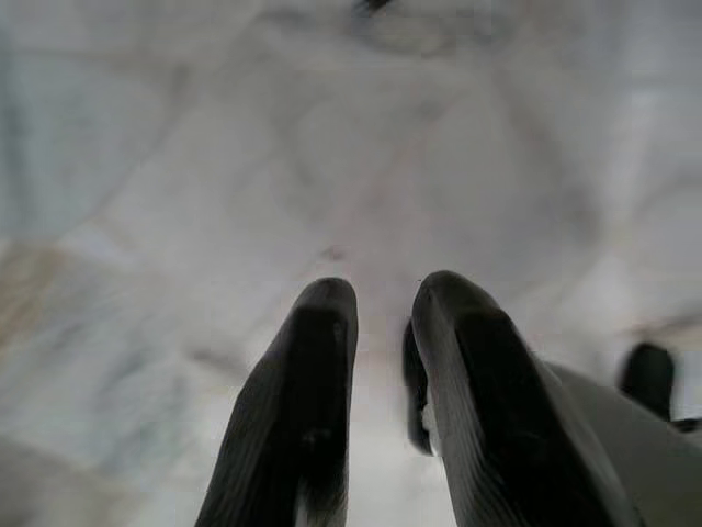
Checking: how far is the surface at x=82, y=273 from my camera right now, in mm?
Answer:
763 millimetres.
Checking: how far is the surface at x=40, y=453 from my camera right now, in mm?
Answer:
774 millimetres.
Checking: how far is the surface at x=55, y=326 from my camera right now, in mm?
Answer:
759 millimetres.
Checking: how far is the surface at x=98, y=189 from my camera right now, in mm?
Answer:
778 millimetres.
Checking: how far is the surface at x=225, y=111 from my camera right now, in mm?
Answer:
744 millimetres.
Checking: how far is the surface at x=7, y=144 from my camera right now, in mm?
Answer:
798 millimetres.
